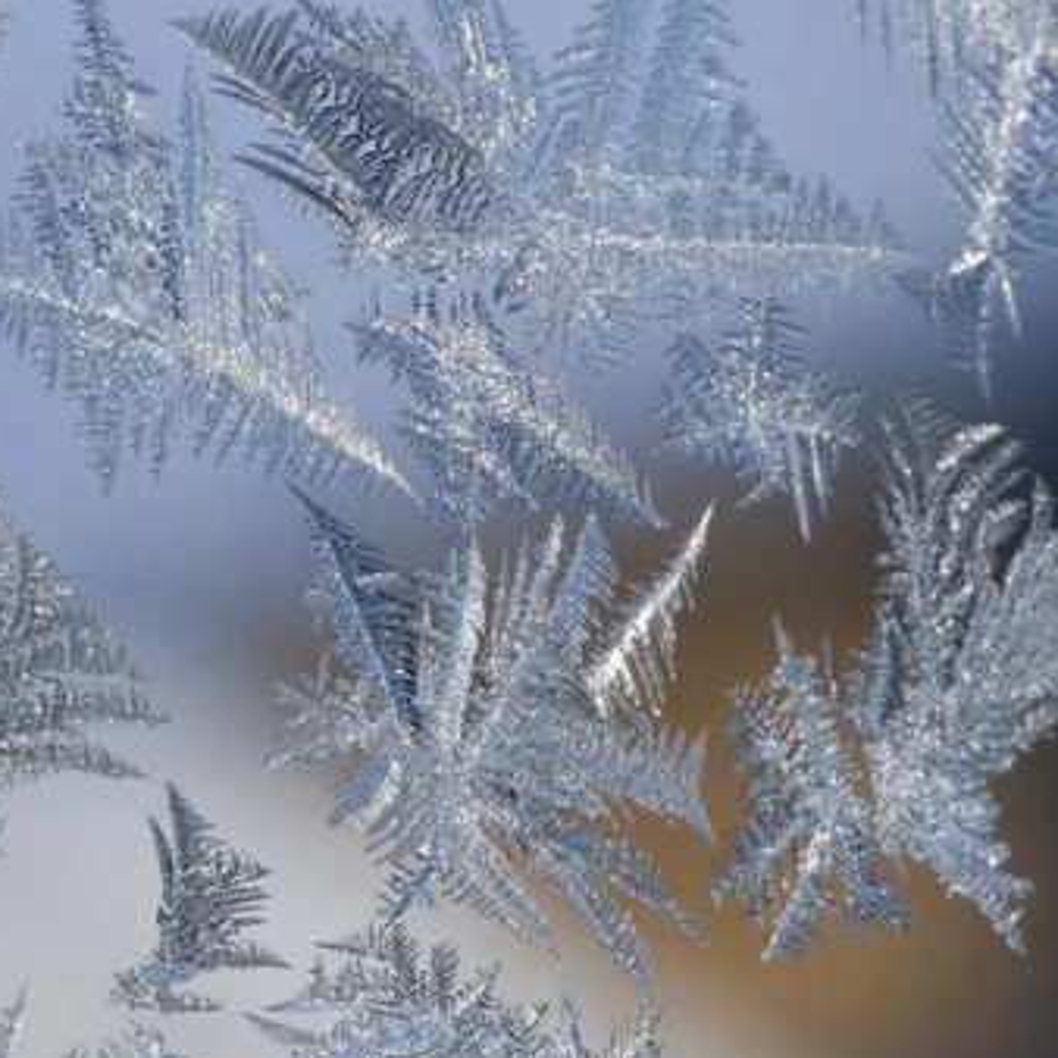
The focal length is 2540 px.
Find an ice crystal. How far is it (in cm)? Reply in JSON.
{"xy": [543, 151], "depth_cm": 8.6}
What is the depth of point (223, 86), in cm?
8.7
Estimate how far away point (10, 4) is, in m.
0.089
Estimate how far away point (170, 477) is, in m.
0.089
